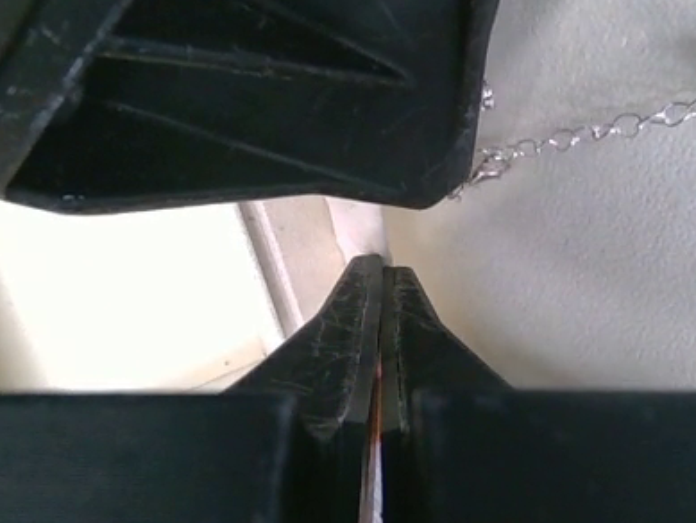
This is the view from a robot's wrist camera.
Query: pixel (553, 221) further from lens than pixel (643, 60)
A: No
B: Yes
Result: B: Yes
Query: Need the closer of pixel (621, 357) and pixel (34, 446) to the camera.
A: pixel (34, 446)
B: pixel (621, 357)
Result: A: pixel (34, 446)
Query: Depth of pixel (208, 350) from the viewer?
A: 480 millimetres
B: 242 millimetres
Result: B: 242 millimetres
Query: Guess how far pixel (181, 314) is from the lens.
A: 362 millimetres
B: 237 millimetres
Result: B: 237 millimetres
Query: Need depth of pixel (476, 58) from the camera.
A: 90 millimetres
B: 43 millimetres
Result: A: 90 millimetres
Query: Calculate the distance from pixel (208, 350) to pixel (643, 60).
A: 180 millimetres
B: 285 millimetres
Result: A: 180 millimetres
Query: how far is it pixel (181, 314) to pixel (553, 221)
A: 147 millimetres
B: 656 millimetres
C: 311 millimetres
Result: A: 147 millimetres
